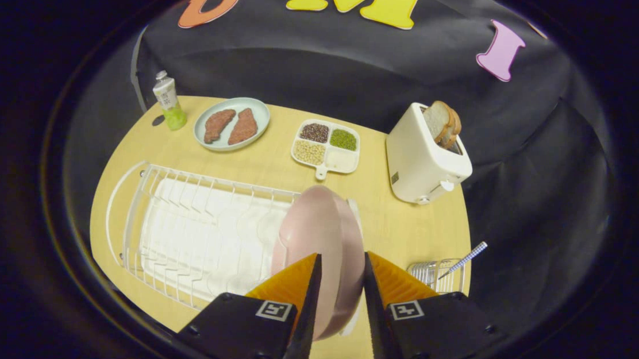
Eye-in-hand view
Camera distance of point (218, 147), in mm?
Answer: 389 millimeters.
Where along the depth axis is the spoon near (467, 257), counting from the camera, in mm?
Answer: I'd estimate 214 millimeters.
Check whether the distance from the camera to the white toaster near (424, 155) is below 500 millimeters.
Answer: Yes
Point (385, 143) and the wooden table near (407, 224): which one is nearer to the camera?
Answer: The wooden table near (407, 224) is nearer.
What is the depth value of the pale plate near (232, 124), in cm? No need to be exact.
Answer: Close to 47 centimeters.
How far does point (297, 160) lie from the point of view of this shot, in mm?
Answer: Its depth is about 421 millimeters.
